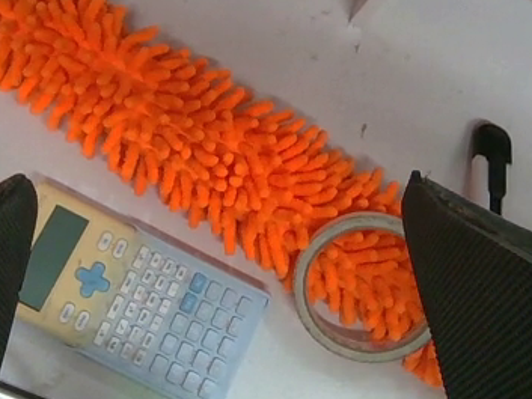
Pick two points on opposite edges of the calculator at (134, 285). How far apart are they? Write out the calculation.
Actual span ~ 8.0 cm
Endpoints: (97, 360), (160, 235)
Span in the image = sqrt((160 - 97)**2 + (360 - 235)**2) = 140 px
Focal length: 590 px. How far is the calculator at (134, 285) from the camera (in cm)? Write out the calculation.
Depth = focal length * actual span / span in the image = 590 * 8.0 / 140 = 33.7 cm
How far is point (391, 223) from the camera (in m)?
0.348
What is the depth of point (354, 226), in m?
0.349
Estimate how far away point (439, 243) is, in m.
0.124
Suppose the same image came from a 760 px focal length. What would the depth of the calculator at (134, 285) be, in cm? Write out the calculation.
Depth = focal length * actual span / span in the image = 760 * 8.0 / 140 = 43.4 cm
